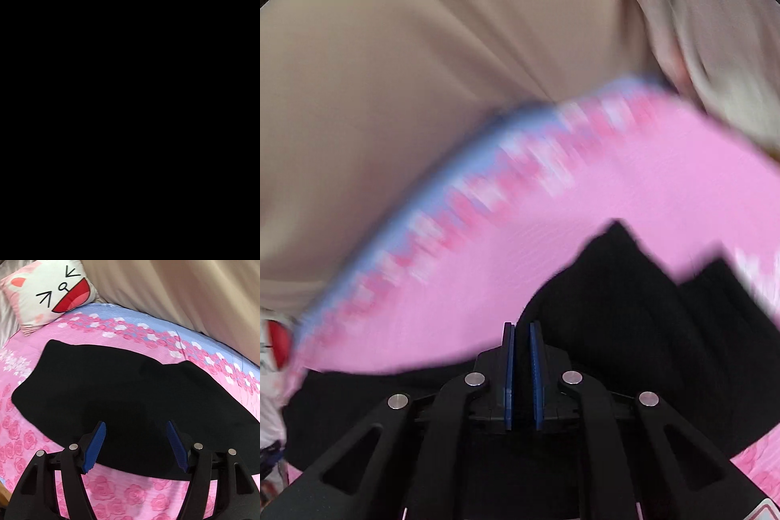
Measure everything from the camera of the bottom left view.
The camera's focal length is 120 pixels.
How far away does the bed sheet @ (36,436) sit from the point where this was shot, in centimeters?
15.2 centimeters
From where this photo was taken, how far away is point (46,316), in centimeters?
31.7 centimeters
Which one is more distant from the lens: point (216,430) or point (186,292)?
point (186,292)
please estimate depth for the black pants @ (116,396)
In centimeters, please.
19.0 centimeters
